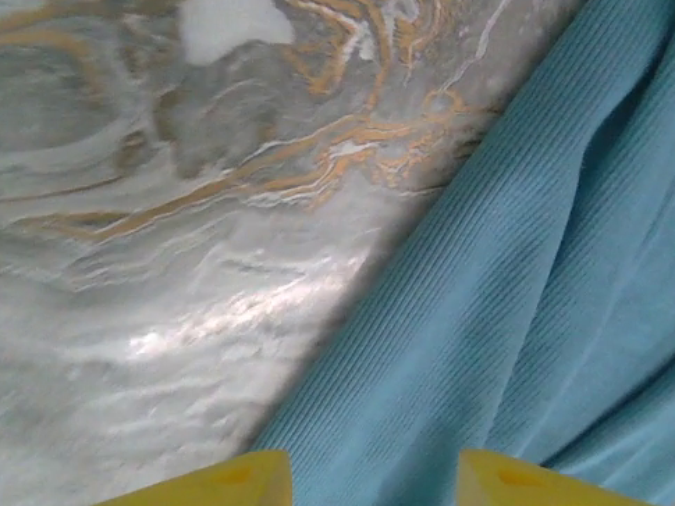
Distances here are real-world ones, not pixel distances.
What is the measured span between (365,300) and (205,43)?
0.07 metres

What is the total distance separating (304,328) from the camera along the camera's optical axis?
0.14 m

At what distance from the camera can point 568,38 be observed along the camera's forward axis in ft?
0.42

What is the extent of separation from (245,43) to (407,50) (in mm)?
35

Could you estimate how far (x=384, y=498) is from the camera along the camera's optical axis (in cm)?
17.1

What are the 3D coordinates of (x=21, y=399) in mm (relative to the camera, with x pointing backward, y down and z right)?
(-132, 35, -75)

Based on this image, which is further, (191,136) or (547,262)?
(547,262)

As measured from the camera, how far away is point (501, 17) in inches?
4.89

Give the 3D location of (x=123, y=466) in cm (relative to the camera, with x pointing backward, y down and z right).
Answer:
(-14.7, 5.8, -5.8)

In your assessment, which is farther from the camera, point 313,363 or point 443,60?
point 313,363

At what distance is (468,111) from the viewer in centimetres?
13.1

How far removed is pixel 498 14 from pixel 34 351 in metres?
0.13

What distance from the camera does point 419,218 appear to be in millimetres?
140

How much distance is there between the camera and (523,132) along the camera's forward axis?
12.9cm

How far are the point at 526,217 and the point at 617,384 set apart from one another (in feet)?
0.30

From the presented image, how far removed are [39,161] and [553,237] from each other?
0.12 metres

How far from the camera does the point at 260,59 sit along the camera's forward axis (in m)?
0.12

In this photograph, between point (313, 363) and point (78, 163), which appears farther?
point (313, 363)

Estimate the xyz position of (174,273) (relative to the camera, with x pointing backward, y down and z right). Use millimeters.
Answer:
(-129, 5, -38)

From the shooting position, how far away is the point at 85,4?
10.3 cm

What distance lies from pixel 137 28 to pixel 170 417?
95mm
